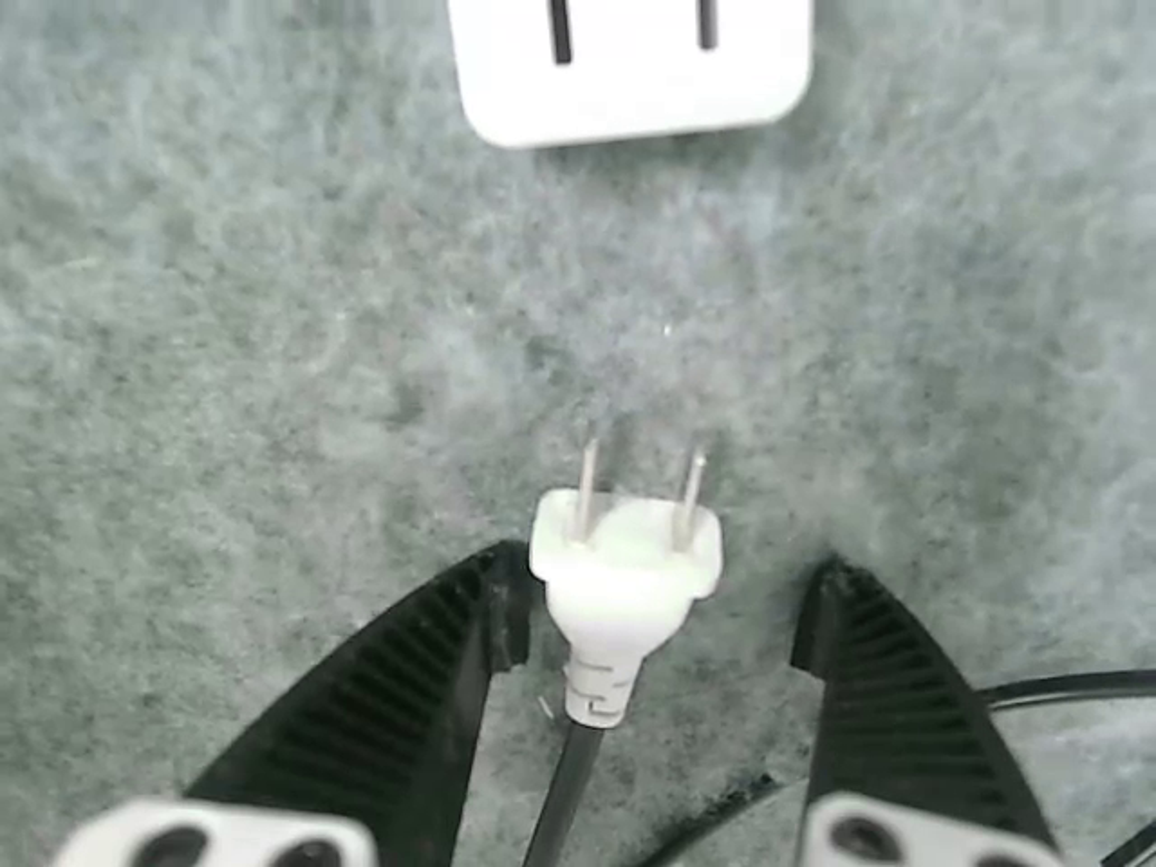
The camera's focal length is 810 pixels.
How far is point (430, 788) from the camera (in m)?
0.09
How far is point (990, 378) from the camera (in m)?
0.10
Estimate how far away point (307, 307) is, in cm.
10.2
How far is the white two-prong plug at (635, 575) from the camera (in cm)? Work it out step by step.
Actual size ≈ 2.4 cm
Edges: (547, 597), (721, 555)
Size in the image = sqrt((721 - 547)^2 + (597 - 555)^2) = 179 px
Distance = focal length * actual size / size in the image = 810 * 2.4 / 179 = 10.9 cm
